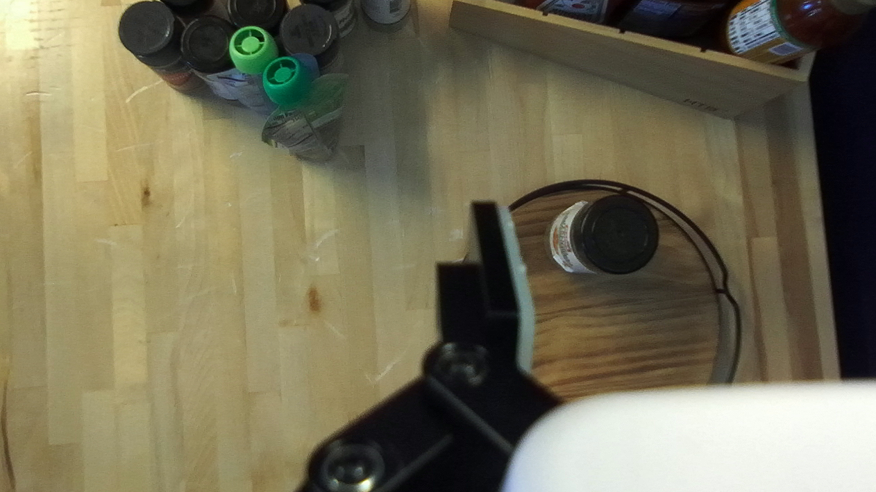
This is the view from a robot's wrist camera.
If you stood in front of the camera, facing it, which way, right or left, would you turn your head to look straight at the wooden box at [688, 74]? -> left
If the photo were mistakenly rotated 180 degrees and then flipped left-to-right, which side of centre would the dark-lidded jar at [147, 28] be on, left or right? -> left
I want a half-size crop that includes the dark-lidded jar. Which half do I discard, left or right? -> right
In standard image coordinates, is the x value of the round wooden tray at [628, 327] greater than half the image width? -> yes
